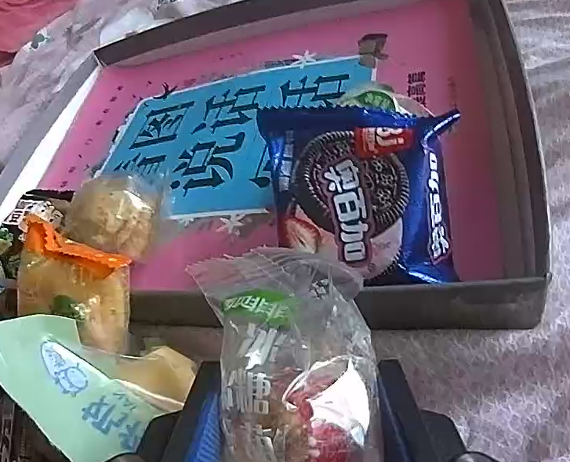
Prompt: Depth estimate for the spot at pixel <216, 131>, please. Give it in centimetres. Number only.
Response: 26.3

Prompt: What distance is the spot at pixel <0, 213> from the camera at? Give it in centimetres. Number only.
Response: 27.7

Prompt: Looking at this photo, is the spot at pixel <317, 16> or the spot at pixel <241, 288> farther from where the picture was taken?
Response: spot at pixel <317, 16>

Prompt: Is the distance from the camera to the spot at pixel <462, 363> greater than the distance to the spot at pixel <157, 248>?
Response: no

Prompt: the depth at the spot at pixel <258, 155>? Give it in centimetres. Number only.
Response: 23.5

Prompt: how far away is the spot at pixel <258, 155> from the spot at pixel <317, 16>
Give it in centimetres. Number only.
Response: 13.0

